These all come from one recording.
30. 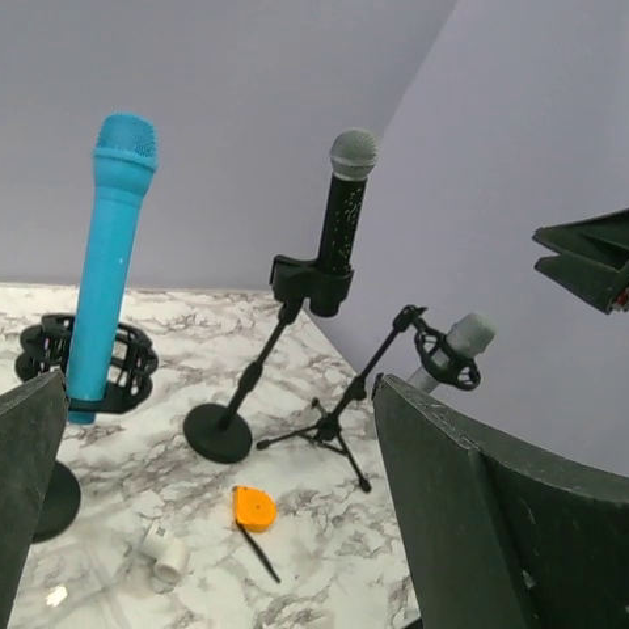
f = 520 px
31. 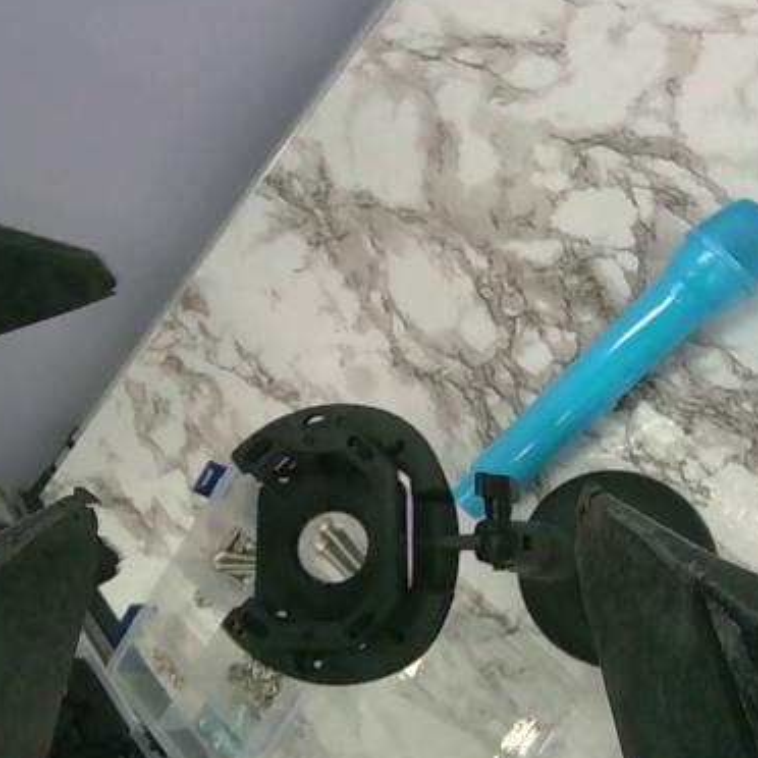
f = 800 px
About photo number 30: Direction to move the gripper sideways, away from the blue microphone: right.
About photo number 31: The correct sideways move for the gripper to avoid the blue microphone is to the left.
